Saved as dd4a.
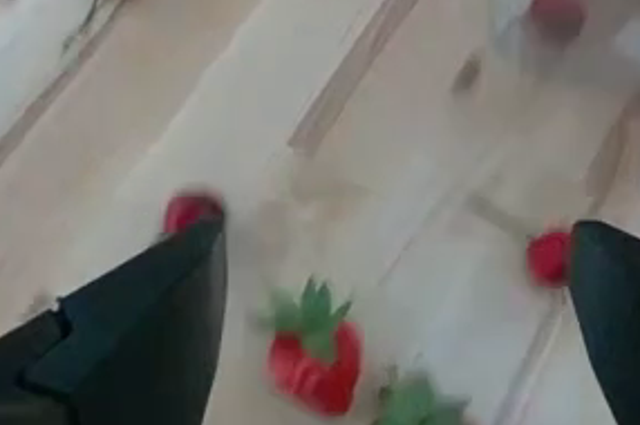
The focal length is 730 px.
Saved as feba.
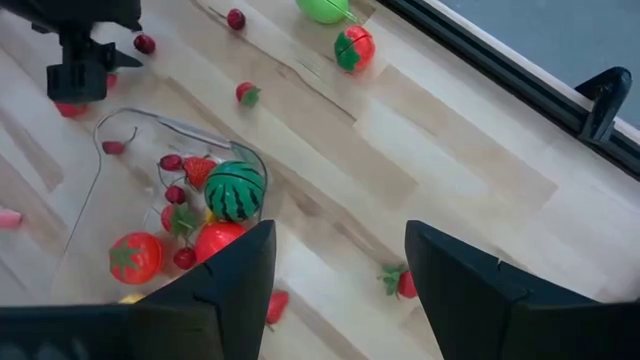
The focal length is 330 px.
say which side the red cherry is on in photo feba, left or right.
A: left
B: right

A: left

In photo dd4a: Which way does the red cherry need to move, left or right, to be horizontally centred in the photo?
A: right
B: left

A: right

